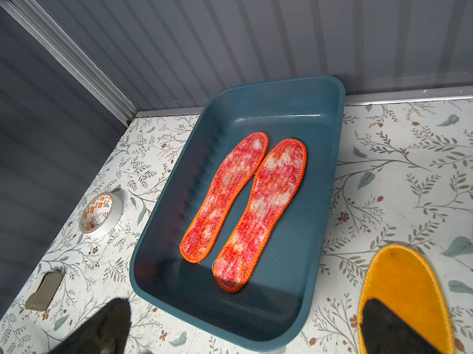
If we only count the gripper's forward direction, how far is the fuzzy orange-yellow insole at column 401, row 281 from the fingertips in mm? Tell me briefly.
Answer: 120 mm from the fingertips.
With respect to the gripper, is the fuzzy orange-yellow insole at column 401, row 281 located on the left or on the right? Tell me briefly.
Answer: Right.
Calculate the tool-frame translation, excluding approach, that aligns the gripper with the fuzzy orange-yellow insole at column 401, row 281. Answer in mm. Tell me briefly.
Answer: Go 163 mm right and 119 mm down.
